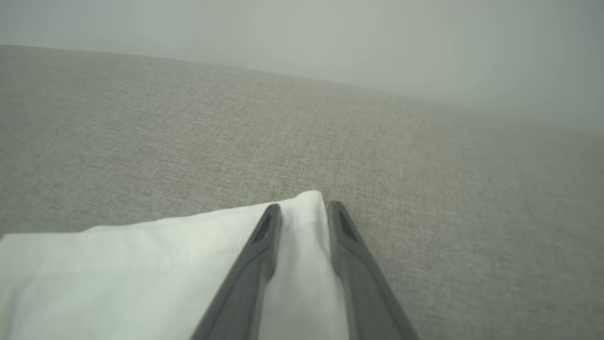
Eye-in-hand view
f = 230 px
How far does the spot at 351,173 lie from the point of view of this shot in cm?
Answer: 11.0 cm
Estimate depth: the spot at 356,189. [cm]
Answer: 10.3 cm
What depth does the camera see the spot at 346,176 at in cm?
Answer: 10.8 cm
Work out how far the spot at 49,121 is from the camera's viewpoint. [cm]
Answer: 16.5 cm
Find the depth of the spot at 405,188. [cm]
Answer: 10.3 cm
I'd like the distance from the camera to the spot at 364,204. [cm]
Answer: 9.9 cm
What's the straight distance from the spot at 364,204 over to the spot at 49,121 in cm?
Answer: 23.1 cm
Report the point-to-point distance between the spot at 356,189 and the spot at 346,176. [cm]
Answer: 0.9 cm
